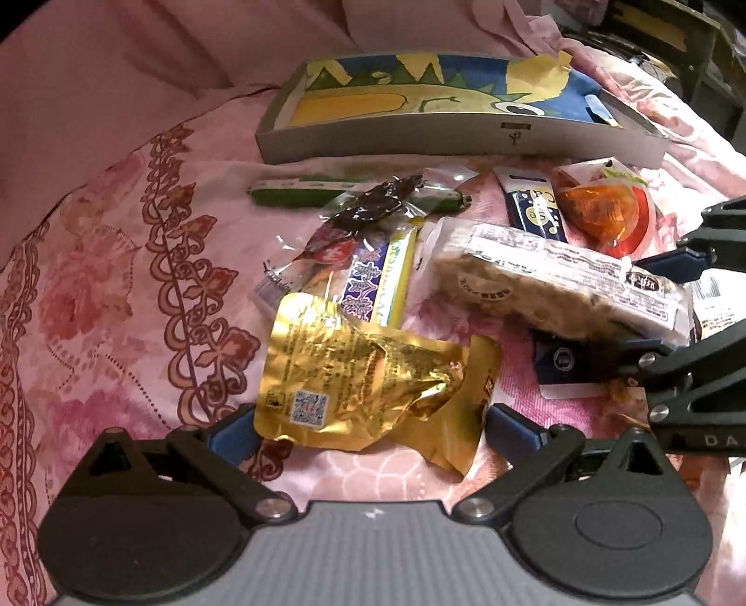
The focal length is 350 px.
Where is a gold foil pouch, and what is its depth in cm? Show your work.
Location: (340, 379)
Edge pixels: (266, 361), (451, 400)
Size in the image = sqrt((451 - 266)^2 + (400 - 361)^2) = 189 px
Actual size ≈ 7.4 cm
Distance = focal length * actual size / size in the image = 350 * 7.4 / 189 = 13.7 cm
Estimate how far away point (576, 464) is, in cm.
8.1
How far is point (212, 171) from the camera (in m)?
0.22
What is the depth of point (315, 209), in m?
0.21
